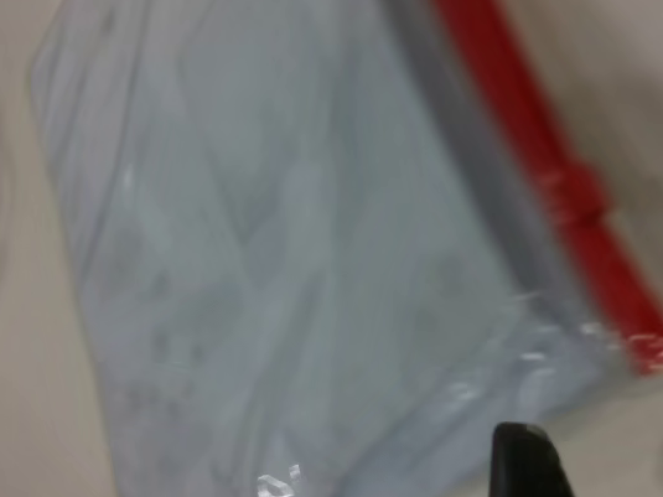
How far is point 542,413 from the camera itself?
17.4 centimetres

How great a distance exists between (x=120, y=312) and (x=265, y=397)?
0.343ft

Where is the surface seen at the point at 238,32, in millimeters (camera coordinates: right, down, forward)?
(-32, -75, 268)

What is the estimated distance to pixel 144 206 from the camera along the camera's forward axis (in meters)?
0.310

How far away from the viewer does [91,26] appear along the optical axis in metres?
0.354

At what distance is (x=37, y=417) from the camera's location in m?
0.375

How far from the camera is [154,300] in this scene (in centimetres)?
30.1

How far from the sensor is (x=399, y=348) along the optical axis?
0.668 feet

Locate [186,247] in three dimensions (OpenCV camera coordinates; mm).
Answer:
(-55, 0, 285)

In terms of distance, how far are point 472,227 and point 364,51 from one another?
65 mm

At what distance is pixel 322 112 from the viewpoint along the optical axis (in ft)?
0.756

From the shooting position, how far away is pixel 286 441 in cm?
23.6

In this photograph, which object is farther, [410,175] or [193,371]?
[193,371]

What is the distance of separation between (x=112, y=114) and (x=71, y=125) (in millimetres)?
41

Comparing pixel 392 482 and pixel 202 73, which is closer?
pixel 392 482

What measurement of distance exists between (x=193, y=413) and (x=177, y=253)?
61mm

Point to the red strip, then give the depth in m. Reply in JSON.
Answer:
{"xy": [547, 176], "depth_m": 0.164}

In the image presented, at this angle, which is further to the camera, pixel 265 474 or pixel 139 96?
pixel 139 96
